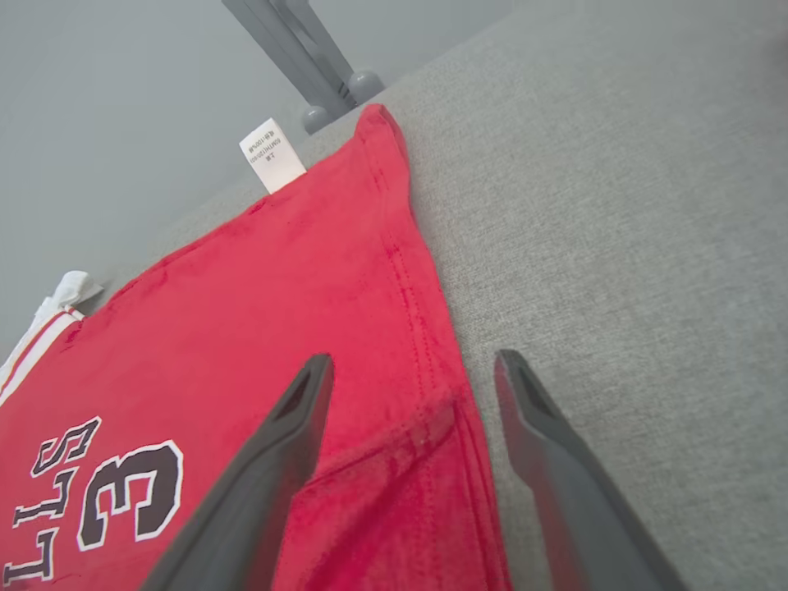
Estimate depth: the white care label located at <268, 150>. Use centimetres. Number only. 21.7
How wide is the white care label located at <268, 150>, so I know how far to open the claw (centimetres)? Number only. 2.5
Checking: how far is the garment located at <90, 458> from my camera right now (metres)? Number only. 0.213
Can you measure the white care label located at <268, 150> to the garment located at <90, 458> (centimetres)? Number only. 19.0
